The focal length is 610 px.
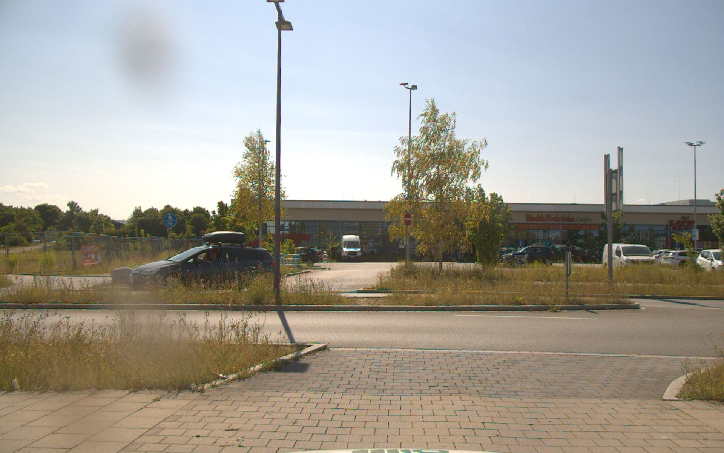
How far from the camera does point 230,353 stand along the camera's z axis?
25.1 ft

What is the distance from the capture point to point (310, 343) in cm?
920

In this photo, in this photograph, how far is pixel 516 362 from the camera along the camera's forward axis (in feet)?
27.0

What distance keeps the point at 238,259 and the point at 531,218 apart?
209 feet

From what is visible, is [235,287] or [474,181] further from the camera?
[474,181]

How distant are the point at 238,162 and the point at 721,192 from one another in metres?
25.4

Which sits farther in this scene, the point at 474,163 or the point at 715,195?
the point at 715,195

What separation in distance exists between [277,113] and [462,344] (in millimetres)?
7901

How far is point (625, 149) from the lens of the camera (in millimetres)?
20661

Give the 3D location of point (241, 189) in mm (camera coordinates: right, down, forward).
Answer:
(-6211, -1558, 29796)

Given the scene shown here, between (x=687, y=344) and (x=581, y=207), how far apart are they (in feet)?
209

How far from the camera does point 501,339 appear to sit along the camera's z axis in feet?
33.4

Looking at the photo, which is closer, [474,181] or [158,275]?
[158,275]

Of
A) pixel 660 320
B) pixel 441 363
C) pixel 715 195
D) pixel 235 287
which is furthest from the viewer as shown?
pixel 715 195

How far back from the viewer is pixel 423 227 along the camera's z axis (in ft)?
92.8

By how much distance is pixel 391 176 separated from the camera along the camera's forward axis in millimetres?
29279

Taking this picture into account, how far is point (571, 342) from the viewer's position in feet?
32.9

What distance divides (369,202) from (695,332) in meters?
58.9

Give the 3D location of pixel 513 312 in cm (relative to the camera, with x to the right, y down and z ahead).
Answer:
(330, 192, 1380)

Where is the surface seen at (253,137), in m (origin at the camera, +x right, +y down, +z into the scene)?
(-5.69, -4.01, 30.13)

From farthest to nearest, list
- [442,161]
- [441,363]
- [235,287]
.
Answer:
[442,161] > [235,287] > [441,363]

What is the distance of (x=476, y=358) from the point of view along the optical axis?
8.50 m

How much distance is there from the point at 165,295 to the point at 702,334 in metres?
11.4
